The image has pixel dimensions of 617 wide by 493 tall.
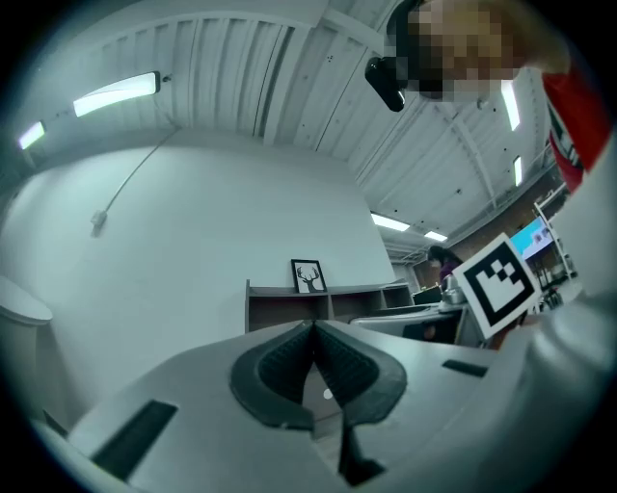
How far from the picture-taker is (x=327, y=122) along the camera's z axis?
125.9cm

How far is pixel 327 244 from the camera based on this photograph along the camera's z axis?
880mm

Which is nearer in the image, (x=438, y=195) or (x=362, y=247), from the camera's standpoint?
(x=362, y=247)

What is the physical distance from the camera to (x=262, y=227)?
0.77m

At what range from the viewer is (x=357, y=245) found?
97.7 centimetres

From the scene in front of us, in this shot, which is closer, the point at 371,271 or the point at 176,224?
the point at 176,224

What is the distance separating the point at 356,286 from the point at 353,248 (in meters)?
0.26

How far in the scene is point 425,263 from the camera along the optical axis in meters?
4.68

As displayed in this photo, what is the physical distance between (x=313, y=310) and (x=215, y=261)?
0.51m

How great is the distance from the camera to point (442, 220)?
294.3 centimetres

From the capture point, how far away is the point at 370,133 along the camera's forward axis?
135.8 cm

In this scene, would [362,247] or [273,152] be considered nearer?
[362,247]

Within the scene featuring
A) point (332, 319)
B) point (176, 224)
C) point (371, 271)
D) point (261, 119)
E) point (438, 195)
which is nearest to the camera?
point (332, 319)

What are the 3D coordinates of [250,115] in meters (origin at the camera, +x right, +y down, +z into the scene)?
(-0.588, -1.308, 1.098)

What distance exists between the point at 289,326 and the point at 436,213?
4.01m

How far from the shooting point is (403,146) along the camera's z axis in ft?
4.78

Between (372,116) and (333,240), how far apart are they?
149.0 centimetres

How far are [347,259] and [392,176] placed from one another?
1815mm

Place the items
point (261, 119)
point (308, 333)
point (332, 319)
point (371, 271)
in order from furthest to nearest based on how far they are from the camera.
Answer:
point (261, 119), point (371, 271), point (332, 319), point (308, 333)

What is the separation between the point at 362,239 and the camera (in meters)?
1.03

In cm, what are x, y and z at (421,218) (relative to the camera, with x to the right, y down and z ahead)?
(257.9, -63.7, 282.0)

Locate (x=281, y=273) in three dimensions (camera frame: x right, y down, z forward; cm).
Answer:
(-13.0, 13.6, 68.3)

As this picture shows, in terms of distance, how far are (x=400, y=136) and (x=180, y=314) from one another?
244.6 centimetres
